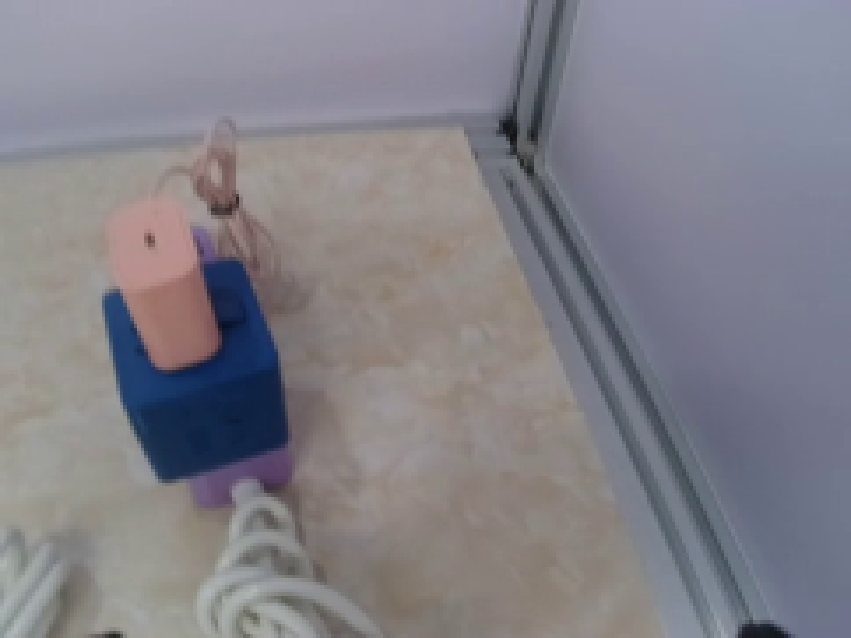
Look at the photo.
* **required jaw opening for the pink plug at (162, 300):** 27 millimetres
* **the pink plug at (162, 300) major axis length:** 60 millimetres
